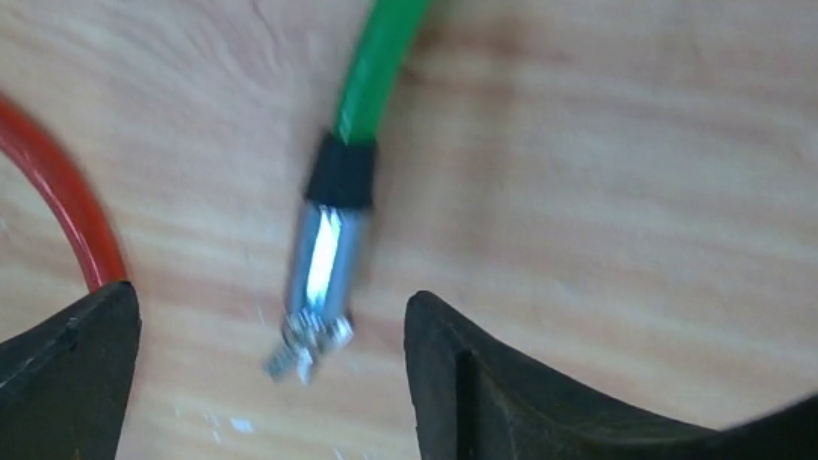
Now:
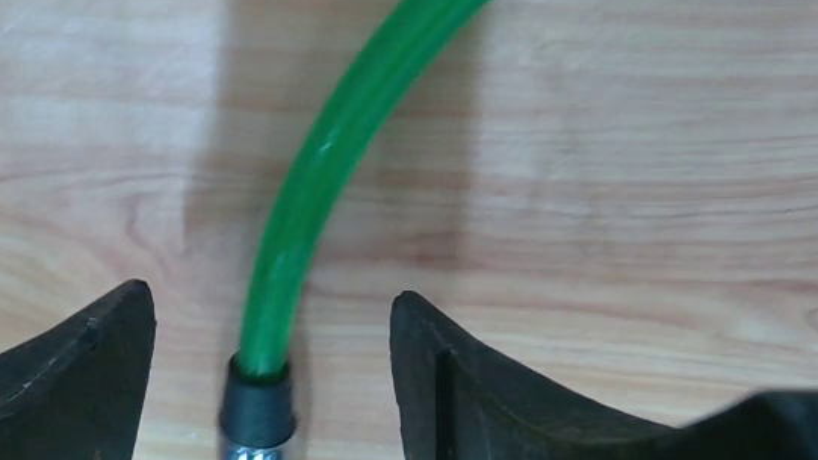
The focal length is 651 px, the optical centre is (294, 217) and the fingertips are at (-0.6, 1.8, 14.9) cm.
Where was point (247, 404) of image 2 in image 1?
[337, 165]
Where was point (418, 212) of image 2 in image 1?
out of view
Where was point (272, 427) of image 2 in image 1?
[357, 193]
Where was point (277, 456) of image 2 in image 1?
[356, 226]
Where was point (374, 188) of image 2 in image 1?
out of view
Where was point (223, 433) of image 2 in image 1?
[303, 205]
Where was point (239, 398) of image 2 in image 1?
[330, 158]
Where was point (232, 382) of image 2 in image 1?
[323, 148]
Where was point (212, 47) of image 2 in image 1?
out of view
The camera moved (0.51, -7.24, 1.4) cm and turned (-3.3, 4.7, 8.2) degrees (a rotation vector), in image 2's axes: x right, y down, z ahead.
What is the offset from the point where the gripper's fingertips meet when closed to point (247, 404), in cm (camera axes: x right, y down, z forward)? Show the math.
Same point in image 1: (337, 165)
Lens distortion: small
Corrected for the turn = (337, 165) rotated by (3.3, -4.7, -8.2) degrees = (273, 125)
Shift in y = 125 - 404 = -279 px
Pixels from centre = 125 - 217 = -92 px
Depth = (focal length * move down - pixels from centre * move ahead) / shift = (651 * (-7.24) - (-92) * 1.4) / (-279) = (-4713.24 - (-128.8)) / (-279) = -4584.44 / (-279) = 16.4 cm
Right of the camera = (x - centre x) * depth / focal length = (247 - 294) * 16.4 / 651 = -1.2 cm
Down from the camera = (y - centre y) * depth / focal length = (404 - 217) * 16.4 / 651 = 4.7 cm
From the fingertips = (right, down, depth) - fingertips = (-1.2, 4.7, 16.4) - (-0.6, 1.8, 14.9) = (-0.6, 2.9, 1.5) cm
Between the fingers? no
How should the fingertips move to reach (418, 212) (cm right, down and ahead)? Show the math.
Same point in image 1: out of view, so can't triangulate
Depth ≈ 15.5 cm
Right of the camera = (x - centre x) * depth / focal length = (418 - 294) * 15.5 / 651 = 3.0 cm
Down from the camera = (y - centre y) * depth / focal length = (212 - 217) * 15.5 / 651 = -0.1 cm
From the fingertips = (right, down, depth) - fingertips = (3.0, -0.1, 15.5) - (-0.6, 1.8, 14.9) = (3.6, -1.9, 0.6) cm
Between the fingers? no
